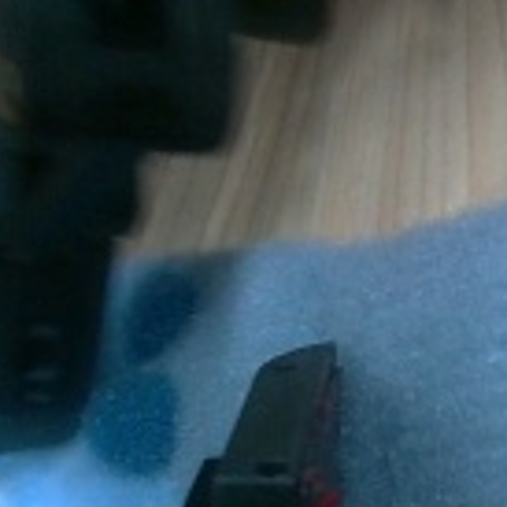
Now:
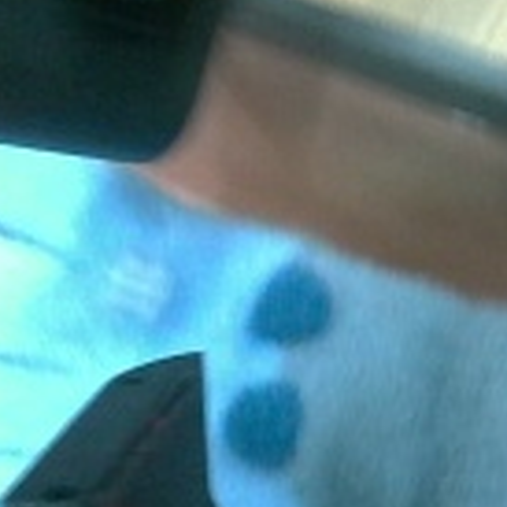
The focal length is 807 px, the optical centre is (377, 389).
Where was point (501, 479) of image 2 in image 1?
moved
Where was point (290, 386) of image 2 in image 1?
moved
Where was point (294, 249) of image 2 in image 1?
moved
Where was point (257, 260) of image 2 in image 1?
moved
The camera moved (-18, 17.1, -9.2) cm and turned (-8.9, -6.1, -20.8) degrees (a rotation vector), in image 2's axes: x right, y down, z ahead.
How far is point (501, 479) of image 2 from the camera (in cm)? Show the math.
Same point in image 1: it moved, so can't triangulate
Estimated depth ≈ 9.7 cm
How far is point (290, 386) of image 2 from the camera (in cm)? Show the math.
Same point in image 1: it moved, so can't triangulate
Estimated depth ≈ 10.5 cm
